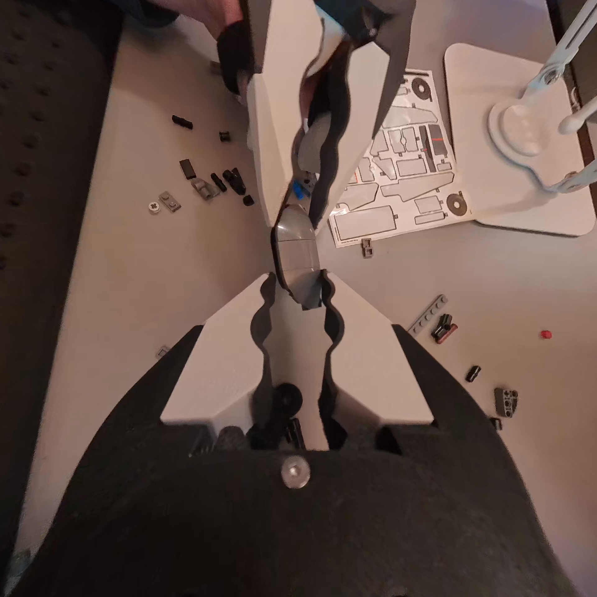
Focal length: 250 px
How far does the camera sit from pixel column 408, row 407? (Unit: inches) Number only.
2.6

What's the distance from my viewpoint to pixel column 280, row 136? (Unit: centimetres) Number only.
11.8

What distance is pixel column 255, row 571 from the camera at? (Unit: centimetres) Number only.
3.8

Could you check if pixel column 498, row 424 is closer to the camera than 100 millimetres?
nope

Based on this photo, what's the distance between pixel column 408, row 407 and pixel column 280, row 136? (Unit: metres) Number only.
0.123

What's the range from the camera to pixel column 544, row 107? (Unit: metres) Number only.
0.292

